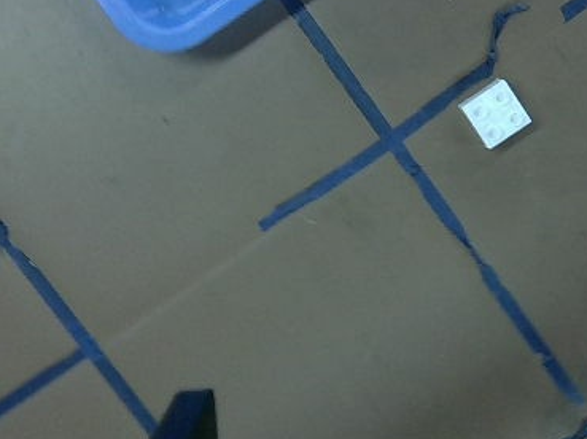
[request] Align with the white block at (495, 110): left or right?
(a) right (b) left
[reply] a
[request] Given the wrist camera frame, should the end effector be moved up or down to point directly at the white block at (495, 110)?
(a) up (b) down
[reply] a
[request] How far does the arm still need to advance before the fingertips are even with the white block at (495, 110)?
(a) 15.1cm (b) 30.0cm
[reply] b
